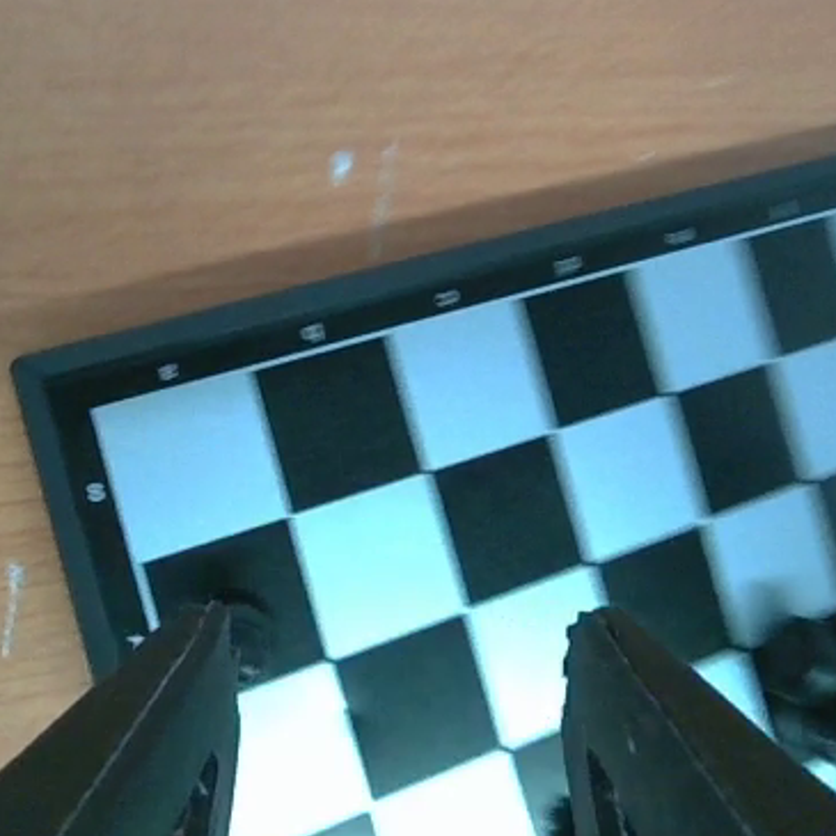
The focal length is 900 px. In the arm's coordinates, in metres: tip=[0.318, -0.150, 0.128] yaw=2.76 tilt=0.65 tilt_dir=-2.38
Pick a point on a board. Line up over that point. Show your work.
Board: pixel (722, 408)
Spot straight below the gripper: (267, 571)
Error right in the picture: about 0.110 m
Error up in the picture: about 0.035 m
Picture right, in the arm's axes = (cos(yaw), sin(yaw)) = (cos(2.76), sin(2.76)) = (-0.928, 0.372)
Picture up, in the arm's axes = (-sin(yaw), cos(yaw)) = (-0.372, -0.928)
Move = error right * picture right + error up * picture up = 0.110 * (-0.928, 0.372) + 0.035 * (-0.372, -0.928) = (-0.115, 0.008) m
Goal = tip + move = (0.318, -0.150) + (-0.115, 0.008) = (0.203, -0.142) m
Distance to move = sqrt((-0.115)^2 + 0.008^2) = 0.115 m
Lined up to begin with (within 0.02 m)? 0.115 >= 0.02, so no
